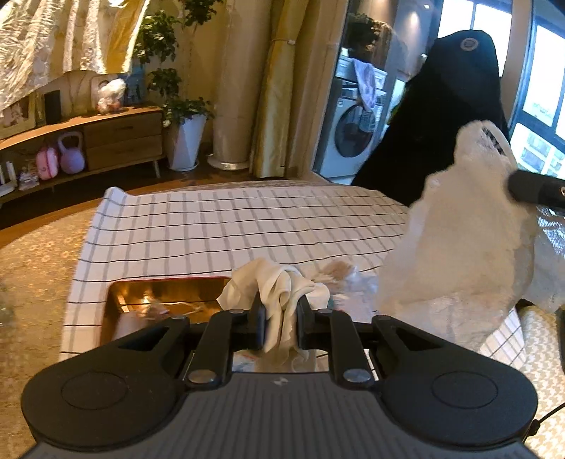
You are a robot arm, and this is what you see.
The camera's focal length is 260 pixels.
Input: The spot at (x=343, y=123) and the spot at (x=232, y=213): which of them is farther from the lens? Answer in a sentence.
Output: My answer is the spot at (x=343, y=123).
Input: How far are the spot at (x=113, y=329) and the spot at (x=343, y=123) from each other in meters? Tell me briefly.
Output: Somewhere around 1.97 metres.
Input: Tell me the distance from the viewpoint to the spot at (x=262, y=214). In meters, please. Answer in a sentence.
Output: It's roughly 0.60 metres from the lens.
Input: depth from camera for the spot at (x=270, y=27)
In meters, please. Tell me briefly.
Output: Close to 1.31 metres.
